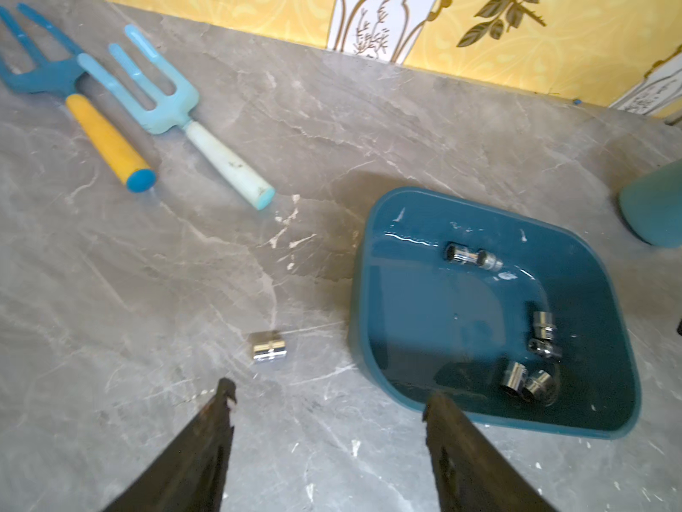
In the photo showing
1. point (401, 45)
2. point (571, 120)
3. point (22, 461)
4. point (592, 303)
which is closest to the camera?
point (22, 461)

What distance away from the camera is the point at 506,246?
1.011 ft

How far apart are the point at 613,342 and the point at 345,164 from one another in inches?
11.40

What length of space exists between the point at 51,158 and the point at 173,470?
0.968ft

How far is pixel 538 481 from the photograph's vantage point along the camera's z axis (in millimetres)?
264

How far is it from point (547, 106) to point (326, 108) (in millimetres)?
381

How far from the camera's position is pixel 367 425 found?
0.238 meters

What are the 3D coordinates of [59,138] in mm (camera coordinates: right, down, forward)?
(-250, -98, 237)

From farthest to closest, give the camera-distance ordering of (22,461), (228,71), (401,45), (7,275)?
(401,45) > (228,71) > (7,275) > (22,461)

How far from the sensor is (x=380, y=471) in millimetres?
229

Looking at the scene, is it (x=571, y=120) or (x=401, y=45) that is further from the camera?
(x=571, y=120)

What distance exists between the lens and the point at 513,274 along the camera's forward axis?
1.083ft

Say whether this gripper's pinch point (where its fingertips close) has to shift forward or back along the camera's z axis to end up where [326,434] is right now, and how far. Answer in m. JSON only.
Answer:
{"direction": "forward", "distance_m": 0.130}

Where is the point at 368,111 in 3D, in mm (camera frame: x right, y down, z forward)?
(34, -170, 359)

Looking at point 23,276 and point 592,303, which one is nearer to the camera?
point 23,276

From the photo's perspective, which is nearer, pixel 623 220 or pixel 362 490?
pixel 362 490

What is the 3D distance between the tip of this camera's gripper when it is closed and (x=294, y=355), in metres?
0.149

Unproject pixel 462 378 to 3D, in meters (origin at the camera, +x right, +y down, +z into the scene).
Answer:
(0.110, 0.105, 0.271)

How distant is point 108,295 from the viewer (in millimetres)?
212

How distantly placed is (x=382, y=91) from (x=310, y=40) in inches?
4.84

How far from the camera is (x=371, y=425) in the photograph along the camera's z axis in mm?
238

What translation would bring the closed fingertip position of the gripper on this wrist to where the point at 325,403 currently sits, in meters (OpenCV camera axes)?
(-0.008, 0.063, 0.137)

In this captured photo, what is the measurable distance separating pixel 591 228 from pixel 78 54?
62.7cm

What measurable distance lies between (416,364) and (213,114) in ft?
1.007

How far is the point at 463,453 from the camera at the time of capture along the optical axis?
0.071 metres

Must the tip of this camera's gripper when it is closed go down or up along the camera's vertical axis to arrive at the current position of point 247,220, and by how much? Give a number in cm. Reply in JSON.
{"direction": "up", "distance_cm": 8.0}

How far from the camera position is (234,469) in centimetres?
20.2
